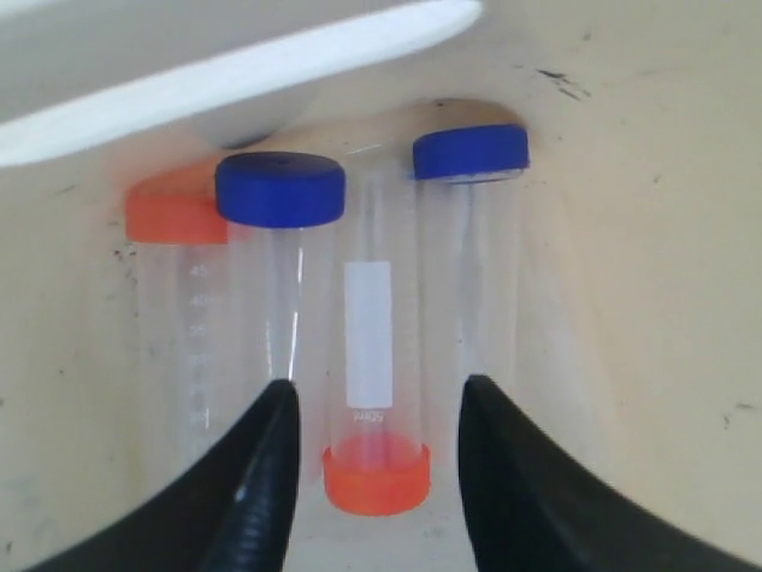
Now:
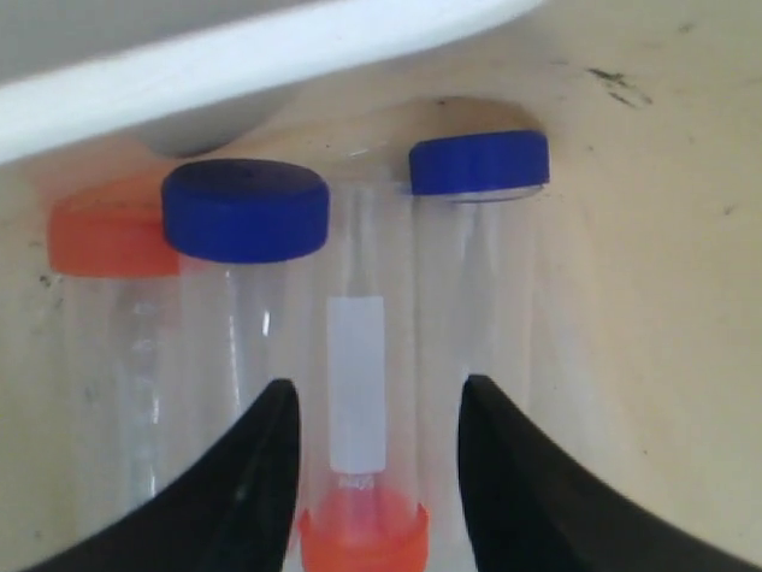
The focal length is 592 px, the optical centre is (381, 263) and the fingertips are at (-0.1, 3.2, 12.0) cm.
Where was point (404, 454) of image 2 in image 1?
[409, 401]
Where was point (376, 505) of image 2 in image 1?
[384, 440]
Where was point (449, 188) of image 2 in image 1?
[445, 172]
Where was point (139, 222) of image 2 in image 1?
[197, 200]
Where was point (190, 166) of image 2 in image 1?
[238, 156]
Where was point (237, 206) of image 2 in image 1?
[270, 183]
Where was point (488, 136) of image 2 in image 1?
[475, 129]
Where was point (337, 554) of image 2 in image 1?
[353, 479]
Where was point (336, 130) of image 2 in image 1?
[353, 128]
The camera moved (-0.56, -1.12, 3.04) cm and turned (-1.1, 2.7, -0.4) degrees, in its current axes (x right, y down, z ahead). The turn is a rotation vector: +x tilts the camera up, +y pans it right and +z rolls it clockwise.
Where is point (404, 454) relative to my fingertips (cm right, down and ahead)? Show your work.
Match in image 1: (409, 401)
Lens distortion: small
Without the rotation = (409, 401) rotated by (1.1, -2.7, 0.4) degrees = (380, 389)
Parallax in y = 389 - 454 = -65 px
Pixels from centre = 389 - 263 = 126 px
Depth = (focal length * move down - pixels from centre * move ahead) / parallax = (592 * (-1.12) - 126 * 3.04) / (-65) = (-663.04 - 383.04) / (-65) = -1046.08 / (-65) = 16.1 cm
Right of the camera = (x - centre x) * depth / focal length = (404 - 381) * 16.1 / 592 = 0.6 cm
Down from the camera = (y - centre y) * depth / focal length = (454 - 263) * 16.1 / 592 = 5.2 cm
Offset = (right, down, depth) - fingertips = (0.6, 5.2, 16.1) - (-0.1, 3.2, 12.0) = (0.7, 2.0, 4.1) cm
If I closed now, would that point be between the fingertips? no
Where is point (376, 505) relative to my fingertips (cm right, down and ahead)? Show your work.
Match in image 1: (384, 440)
Lens distortion: small
Without the rotation = (384, 440) rotated by (1.1, -2.7, 0.4) degrees = (355, 428)
Parallax in y = 428 - 505 = -77 px
Pixels from centre = 428 - 263 = 165 px
Depth = (focal length * move down - pixels from centre * move ahead) / parallax = (592 * (-1.12) - 165 * 3.04) / (-77) = (-663.04 - 501.6) / (-77) = -1164.64 / (-77) = 15.1 cm
Right of the camera = (x - centre x) * depth / focal length = (376 - 381) * 15.1 / 592 = -0.1 cm
Down from the camera = (y - centre y) * depth / focal length = (505 - 263) * 15.1 / 592 = 6.2 cm
Offset = (right, down, depth) - fingertips = (-0.1, 6.2, 15.1) - (-0.1, 3.2, 12.0) = (0.0, 3.0, 3.1) cm
If I closed now, would that point be between the fingertips? no
